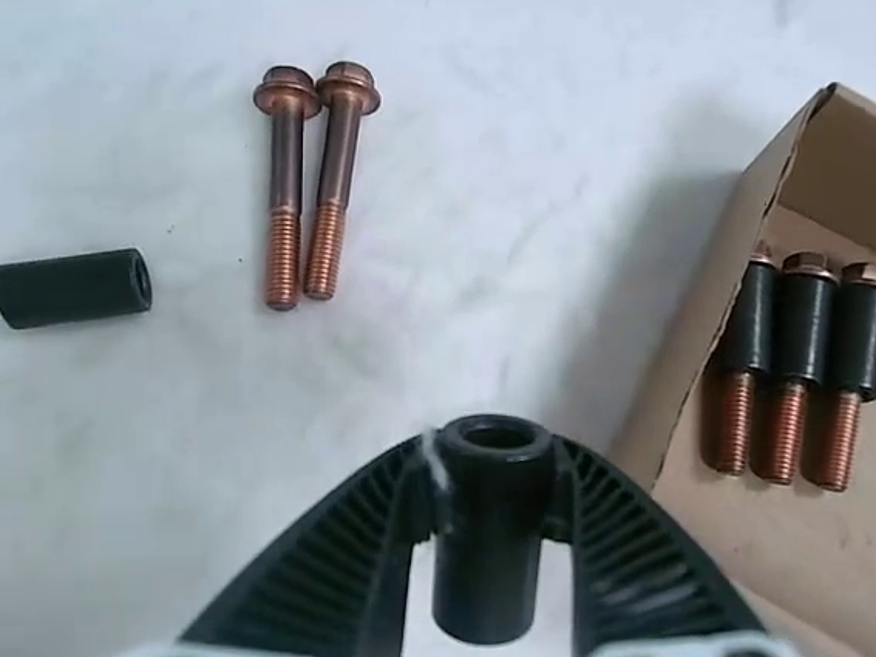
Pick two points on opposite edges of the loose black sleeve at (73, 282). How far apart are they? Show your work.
True size ≈ 1.8 cm
Endpoints: (70, 257), (78, 321)
Size in the image = √((78 - 70)² + (321 - 257)²) = 64 px
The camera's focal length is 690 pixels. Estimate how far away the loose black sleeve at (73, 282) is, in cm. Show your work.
Depth = focal length × true size / size in the image = 690 × 1.8 / 64 = 19.4 cm
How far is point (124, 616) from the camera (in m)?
0.183
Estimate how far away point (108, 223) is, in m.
0.210
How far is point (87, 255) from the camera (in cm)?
19.2
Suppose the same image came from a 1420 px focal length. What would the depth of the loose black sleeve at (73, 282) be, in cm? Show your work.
Depth = focal length × true size / size in the image = 1420 × 1.8 / 64 = 39.9 cm
